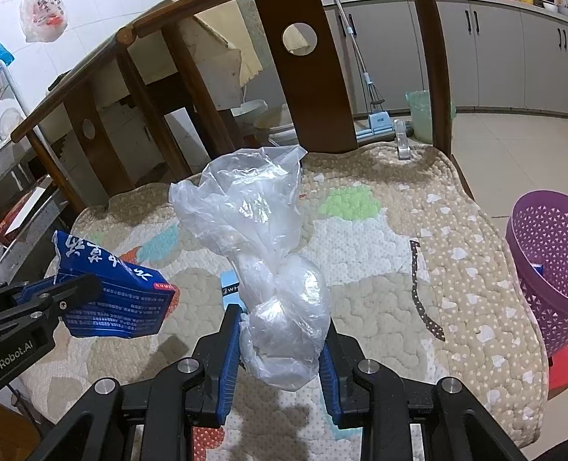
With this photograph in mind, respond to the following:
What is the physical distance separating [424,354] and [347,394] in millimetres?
169

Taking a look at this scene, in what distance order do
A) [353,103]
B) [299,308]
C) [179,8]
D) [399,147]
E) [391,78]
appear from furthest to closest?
[353,103], [391,78], [399,147], [179,8], [299,308]

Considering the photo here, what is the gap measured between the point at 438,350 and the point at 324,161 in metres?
0.332

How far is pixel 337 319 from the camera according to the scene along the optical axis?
0.811ft

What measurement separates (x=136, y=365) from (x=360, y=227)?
0.311 meters

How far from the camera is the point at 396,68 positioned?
4.171 feet

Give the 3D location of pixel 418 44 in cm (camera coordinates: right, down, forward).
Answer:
(73.2, -100.8, 113.9)

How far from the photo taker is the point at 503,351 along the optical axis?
0.162m

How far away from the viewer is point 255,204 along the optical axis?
11.7 centimetres

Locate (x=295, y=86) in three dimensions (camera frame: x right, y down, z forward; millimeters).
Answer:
(18, -213, 375)

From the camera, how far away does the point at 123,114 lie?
48.3cm

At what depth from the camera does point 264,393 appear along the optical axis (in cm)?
21.0

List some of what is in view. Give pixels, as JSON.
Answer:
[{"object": "purple basket", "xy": [562, 263]}, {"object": "tiled floor", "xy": [521, 154]}]

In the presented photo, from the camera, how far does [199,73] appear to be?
37.7 cm

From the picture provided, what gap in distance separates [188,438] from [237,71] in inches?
20.76

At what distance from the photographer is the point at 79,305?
132 millimetres

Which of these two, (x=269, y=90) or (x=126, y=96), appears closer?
(x=126, y=96)

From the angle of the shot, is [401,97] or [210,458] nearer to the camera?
[210,458]
